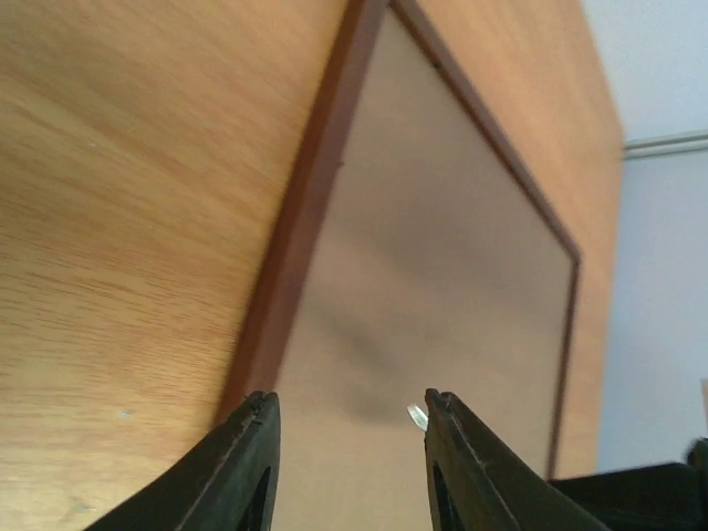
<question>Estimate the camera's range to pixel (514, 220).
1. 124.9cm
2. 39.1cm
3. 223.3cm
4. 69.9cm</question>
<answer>2</answer>
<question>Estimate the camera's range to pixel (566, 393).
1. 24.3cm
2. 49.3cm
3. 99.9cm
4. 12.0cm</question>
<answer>2</answer>
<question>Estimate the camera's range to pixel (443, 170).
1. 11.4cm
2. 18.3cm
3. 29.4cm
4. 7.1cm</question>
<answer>3</answer>
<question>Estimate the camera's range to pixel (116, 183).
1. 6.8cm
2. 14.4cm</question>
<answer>2</answer>
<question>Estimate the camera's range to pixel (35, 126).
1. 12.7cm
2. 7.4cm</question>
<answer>1</answer>
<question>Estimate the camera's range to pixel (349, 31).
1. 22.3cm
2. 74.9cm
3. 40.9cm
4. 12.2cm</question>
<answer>1</answer>
